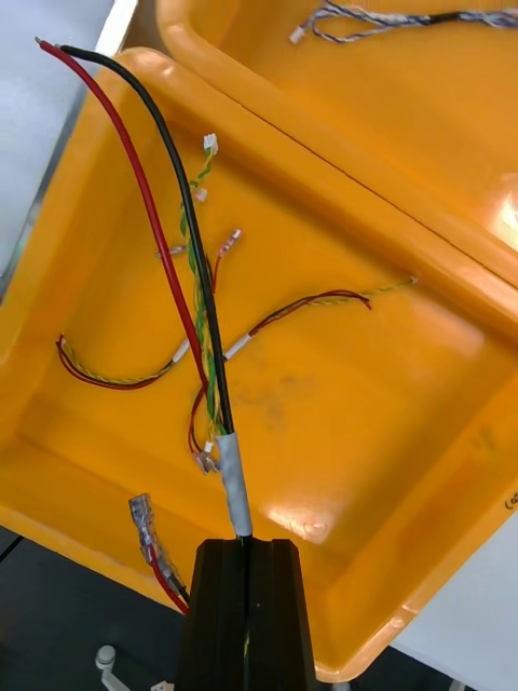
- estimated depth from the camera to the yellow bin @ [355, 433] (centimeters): 33.2
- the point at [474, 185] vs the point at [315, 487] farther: point at [315, 487]
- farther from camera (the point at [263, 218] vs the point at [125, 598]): point at [125, 598]
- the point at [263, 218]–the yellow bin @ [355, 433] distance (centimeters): 17.6
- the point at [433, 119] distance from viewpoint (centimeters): 26.4
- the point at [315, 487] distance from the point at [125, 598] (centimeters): 125.4
